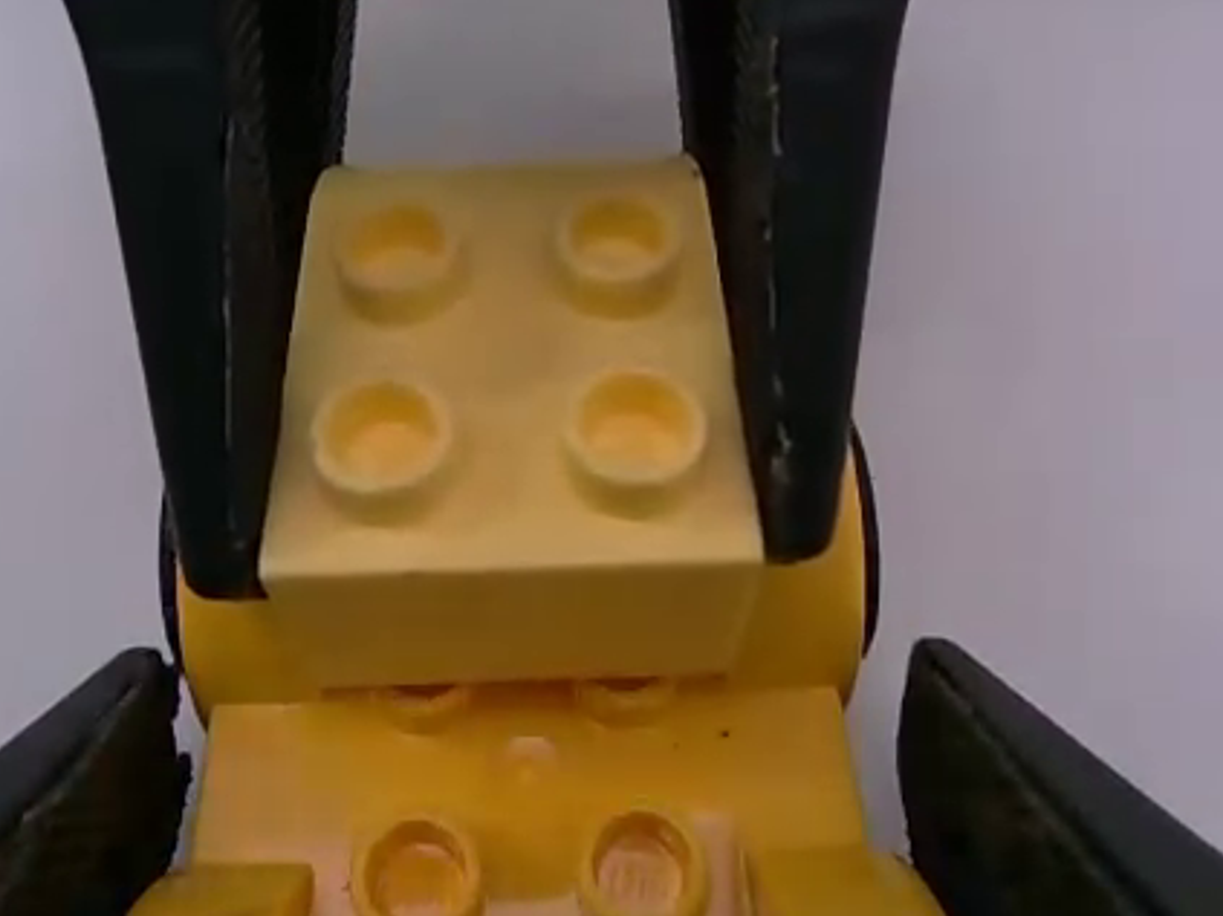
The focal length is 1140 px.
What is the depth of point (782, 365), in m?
0.07
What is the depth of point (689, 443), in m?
0.08
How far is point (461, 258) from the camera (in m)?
0.09
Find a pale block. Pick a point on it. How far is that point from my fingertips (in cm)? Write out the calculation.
Where the fingertips would meet: at (543, 714), depth ≈ 9.5 cm
Pale block: at (510, 374), depth ≈ 8.3 cm
Forward = object depth − fingertip depth = 8.3 − 9.5 = -1.2 cm
Right of the fingertips ≈ -0.3 cm
Down from the fingertips ≈ -2.9 cm
Distance = √(forward² + right² + down²) = √((-1.2)² + (-0.3)² + (-2.9)²) = 3.2 cm
